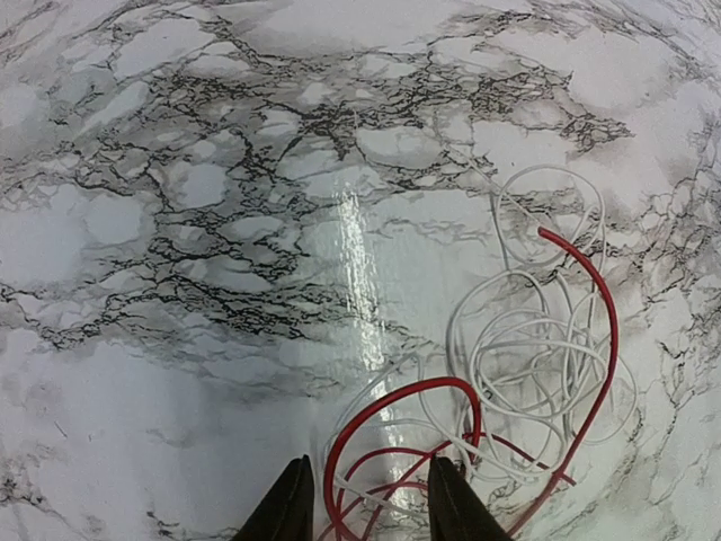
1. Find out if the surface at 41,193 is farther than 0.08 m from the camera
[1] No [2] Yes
2
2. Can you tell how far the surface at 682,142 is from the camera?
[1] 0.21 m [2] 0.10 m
1
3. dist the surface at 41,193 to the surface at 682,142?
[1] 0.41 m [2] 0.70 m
1
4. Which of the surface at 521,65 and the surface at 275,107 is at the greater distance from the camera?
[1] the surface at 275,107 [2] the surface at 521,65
2
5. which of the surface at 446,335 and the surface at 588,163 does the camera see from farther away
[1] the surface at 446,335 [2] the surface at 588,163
2
